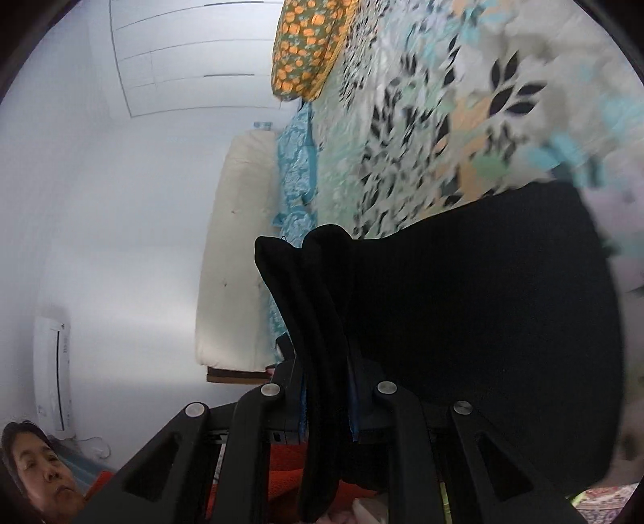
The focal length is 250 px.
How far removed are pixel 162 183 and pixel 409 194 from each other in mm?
1924

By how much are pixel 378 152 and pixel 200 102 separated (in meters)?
2.414

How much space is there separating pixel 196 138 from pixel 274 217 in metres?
1.293

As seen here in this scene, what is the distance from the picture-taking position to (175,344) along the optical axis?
1282 mm

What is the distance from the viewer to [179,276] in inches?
54.75

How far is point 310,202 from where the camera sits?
1.078 meters

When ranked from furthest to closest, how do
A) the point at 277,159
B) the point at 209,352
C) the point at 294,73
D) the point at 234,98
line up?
1. the point at 234,98
2. the point at 277,159
3. the point at 209,352
4. the point at 294,73

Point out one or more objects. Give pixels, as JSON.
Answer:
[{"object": "orange floral pillow", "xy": [306, 44]}, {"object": "black cloth", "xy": [494, 306]}, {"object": "pants", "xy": [318, 290]}, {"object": "air conditioner", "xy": [52, 371]}]

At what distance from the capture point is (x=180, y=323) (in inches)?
52.02

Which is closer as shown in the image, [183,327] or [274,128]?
[183,327]

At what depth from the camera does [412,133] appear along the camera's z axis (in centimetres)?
31.3

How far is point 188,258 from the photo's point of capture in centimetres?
143.5

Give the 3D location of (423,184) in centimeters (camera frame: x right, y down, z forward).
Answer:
(12.8, -12.3, 29.2)

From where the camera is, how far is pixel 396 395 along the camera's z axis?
6.7cm

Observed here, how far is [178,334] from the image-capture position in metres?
1.303

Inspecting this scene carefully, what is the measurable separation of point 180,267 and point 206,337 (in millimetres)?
553

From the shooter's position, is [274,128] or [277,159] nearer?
[277,159]

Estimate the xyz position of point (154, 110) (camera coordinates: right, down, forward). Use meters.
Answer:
(-1.810, -1.759, 1.687)
